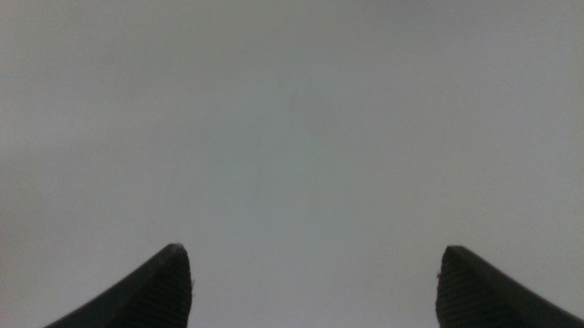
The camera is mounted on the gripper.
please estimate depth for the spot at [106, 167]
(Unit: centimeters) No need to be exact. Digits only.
31
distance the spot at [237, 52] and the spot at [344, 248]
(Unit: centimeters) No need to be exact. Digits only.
16
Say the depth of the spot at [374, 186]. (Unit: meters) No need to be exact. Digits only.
0.28
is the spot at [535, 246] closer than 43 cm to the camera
yes
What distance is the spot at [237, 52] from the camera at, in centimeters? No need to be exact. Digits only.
30
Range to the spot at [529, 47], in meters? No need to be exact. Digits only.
0.27
